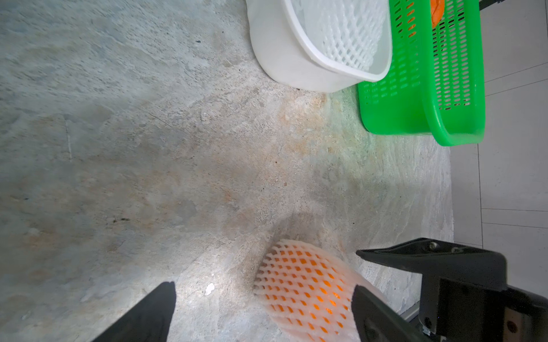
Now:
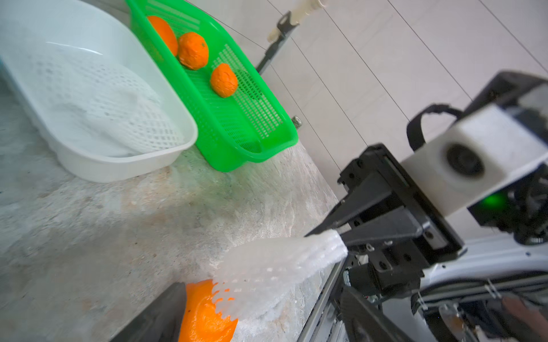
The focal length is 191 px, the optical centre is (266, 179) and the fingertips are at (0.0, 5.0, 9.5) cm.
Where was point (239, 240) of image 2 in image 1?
[352, 216]
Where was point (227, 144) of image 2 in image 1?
[418, 102]
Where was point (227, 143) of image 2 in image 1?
[421, 101]
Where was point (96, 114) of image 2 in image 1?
out of view
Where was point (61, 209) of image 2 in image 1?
[235, 89]
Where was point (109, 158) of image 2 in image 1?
[311, 47]
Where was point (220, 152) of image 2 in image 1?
[390, 108]
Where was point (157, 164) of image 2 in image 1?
[330, 83]
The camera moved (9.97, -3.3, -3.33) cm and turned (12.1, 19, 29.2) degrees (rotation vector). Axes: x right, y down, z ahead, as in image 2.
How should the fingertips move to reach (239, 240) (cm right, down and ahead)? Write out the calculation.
Same point in image 1: (352, 216)
Lens distortion: small
Without the rotation = (352, 216) rotated by (-12.1, -19, -29.2) degrees = (304, 223)
Parallax in x = 304 - 239 = 65 px
Pixels from centre = 304 - 266 = 38 px
Depth = (focal length * move right - pixels from centre * move ahead) / parallax = (191 * 9.97 - 38 * (-3.33)) / 65 = (1904.27 - (-126.54)) / 65 = 2030.81 / 65 = 31.2 cm
Right of the camera ≈ -4.4 cm
Down from the camera ≈ 9.3 cm
From the fingertips = (right, down, depth) - fingertips = (-4.4, 9.3, 31.2) - (0.0, 5.0, 9.5) = (-4.4, 4.3, 21.7) cm
Would the fingertips close on that exact spot? no
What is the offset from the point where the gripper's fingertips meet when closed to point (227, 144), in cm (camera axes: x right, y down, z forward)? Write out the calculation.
Same point in image 1: (418, 102)
Lens distortion: small
Without the rotation = (418, 102) rotated by (-12.1, -19, -29.2) degrees = (295, 116)
Parallax in x = 295 - 227 = 68 px
Pixels from centre = 295 - 266 = 29 px
Depth = (focal length * move right - pixels from centre * move ahead) / parallax = (191 * 9.97 - 29 * (-3.33)) / 68 = (1904.27 - (-96.57)) / 68 = 2000.84 / 68 = 29.4 cm
Right of the camera ≈ -5.9 cm
Down from the camera ≈ -5.0 cm
From the fingertips = (right, down, depth) - fingertips = (-5.9, -5.0, 29.4) - (0.0, 5.0, 9.5) = (-5.9, -10.0, 19.9) cm
Would the fingertips close on that exact spot? no
